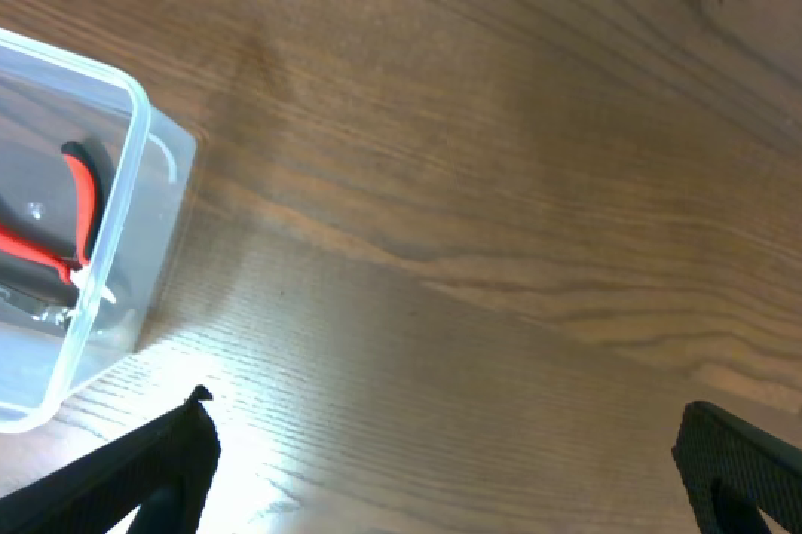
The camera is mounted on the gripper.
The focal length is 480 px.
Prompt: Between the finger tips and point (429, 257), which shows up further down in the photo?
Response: the finger tips

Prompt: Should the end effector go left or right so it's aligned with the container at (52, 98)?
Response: left

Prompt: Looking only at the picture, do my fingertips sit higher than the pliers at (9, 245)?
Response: no

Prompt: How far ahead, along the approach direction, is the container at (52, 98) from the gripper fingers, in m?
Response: about 0.258 metres

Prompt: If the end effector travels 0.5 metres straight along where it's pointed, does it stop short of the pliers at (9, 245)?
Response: no

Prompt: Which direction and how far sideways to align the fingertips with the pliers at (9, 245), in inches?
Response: 11.0 inches to the left

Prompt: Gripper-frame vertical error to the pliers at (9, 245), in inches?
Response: 1.8 inches down

